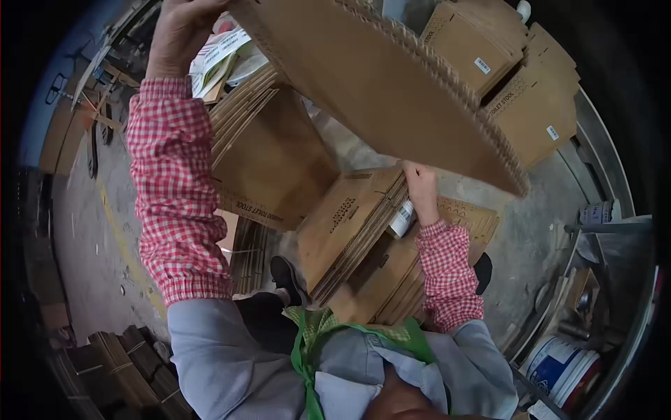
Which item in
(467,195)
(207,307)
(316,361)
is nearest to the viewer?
(207,307)

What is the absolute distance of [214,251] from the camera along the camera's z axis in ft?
0.673

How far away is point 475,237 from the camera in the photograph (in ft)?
1.397

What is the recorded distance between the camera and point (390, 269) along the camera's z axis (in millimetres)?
468

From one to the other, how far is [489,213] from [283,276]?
2.481 ft

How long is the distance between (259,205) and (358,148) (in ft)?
1.631

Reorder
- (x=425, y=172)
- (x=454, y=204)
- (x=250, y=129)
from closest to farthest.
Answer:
(x=425, y=172)
(x=250, y=129)
(x=454, y=204)

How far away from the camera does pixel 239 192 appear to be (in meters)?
0.515

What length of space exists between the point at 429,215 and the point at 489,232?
20.0 cm

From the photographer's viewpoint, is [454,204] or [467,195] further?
[467,195]

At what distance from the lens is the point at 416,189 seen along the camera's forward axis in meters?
0.371

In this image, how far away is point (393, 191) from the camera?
0.399 meters

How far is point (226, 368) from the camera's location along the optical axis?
131 millimetres

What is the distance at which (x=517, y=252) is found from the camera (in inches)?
31.85

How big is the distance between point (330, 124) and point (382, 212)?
0.597m

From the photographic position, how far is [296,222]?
86.3cm

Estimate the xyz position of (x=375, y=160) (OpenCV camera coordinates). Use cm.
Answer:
(13.8, -23.0, 85.5)

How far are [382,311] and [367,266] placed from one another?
12.9cm

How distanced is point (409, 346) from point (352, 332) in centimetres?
8.7

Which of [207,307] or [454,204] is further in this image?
[454,204]

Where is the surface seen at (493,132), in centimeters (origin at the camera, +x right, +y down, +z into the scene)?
(8.6, -4.8, 9.4)

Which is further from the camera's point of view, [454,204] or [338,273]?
[454,204]

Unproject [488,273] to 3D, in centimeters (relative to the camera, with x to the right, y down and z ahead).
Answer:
(36.3, 14.1, 43.1)
